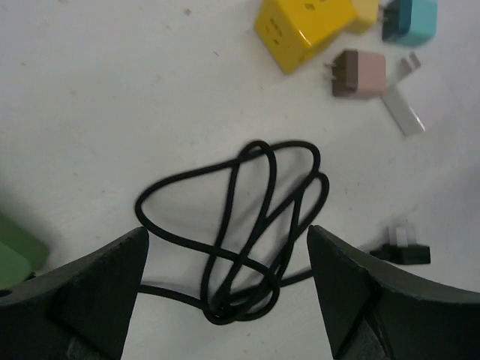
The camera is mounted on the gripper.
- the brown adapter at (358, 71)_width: 5.1 centimeters
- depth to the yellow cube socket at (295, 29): 23.3 centimeters
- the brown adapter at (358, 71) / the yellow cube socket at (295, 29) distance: 8.1 centimeters
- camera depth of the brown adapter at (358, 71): 27.5 centimeters
